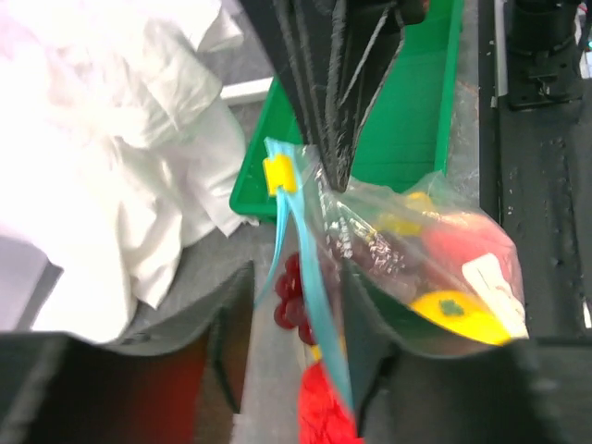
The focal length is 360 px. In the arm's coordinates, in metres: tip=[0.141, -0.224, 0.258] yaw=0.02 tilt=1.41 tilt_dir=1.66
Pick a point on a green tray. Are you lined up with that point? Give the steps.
Green tray: at (405, 134)
Where the gripper would land if it went straight down: (406, 358)
Gap right in the picture ≈ 0.038 m
Gap up in the picture ≈ 0.265 m
Picture right, in the arm's axes = (cos(yaw), sin(yaw)) = (cos(0.02), sin(0.02)) = (1.000, 0.020)
Picture up, in the arm's axes = (-sin(yaw), cos(yaw)) = (-0.020, 1.000)
Move = gap right × picture right + gap up × picture up = 0.038 × (1.000, 0.020) + 0.265 × (-0.020, 1.000) = (0.033, 0.266) m
New position = tip + move = (0.141, -0.224) + (0.033, 0.266) = (0.174, 0.042) m
Distance to move = √(0.033² + 0.266²) = 0.268 m
Lined up (within 0.02 m)? 0.268 ≥ 0.02, so no
